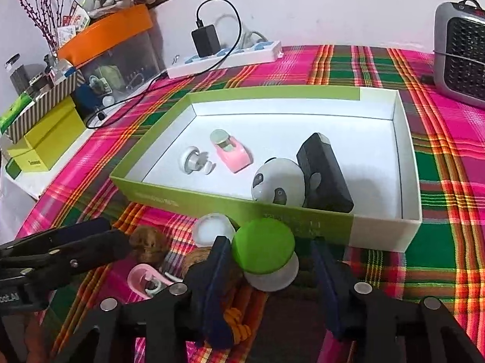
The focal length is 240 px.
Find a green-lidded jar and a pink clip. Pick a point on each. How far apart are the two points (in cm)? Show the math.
Green-lidded jar: pixel (264, 252), depth ≈ 11.5 cm
Pink clip: pixel (232, 152), depth ≈ 19.3 cm
Difference across the image ≈ 6.6 cm
Depth difference = 19.3 - 11.5 = 7.8 cm
Straight-line distance = √(difference across the image² + depth difference²) = √(6.6² + 7.8²) = 10.2 cm
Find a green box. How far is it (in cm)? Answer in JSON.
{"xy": [382, 222], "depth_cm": 11.1}
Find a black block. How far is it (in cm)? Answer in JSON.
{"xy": [325, 171], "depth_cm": 15.1}
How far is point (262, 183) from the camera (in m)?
0.157
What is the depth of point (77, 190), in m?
0.252
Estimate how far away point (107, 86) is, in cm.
46.3
